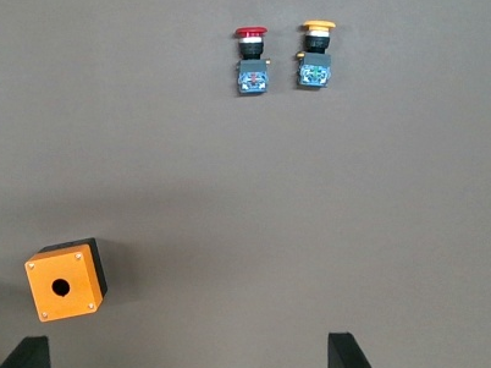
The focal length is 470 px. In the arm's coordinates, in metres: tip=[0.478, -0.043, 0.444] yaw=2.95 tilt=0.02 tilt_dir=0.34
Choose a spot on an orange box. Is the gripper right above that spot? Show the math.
Orange box: pixel (66, 279)
Where the gripper would land: (215, 172)
Offset right in the picture ≈ -0.180 m
Offset up in the picture ≈ -0.118 m
Picture right, in the arm's axes = (cos(yaw), sin(yaw)) = (cos(2.95), sin(2.95)) = (-0.982, 0.190)
Picture up, in the arm's axes = (-sin(yaw), cos(yaw)) = (-0.190, -0.982)
Move = offset right * picture right + offset up * picture up = -0.180 * (-0.982, 0.190) + (-0.118) * (-0.190, -0.982) = (0.199, 0.082) m
Target = tip + move = (0.478, -0.043) + (0.199, 0.082) = (0.677, 0.039) m
Distance to move = sqrt(0.199^2 + 0.082^2) = 0.215 m
Lined up (within 0.02 m)? 0.215 >= 0.02, so no
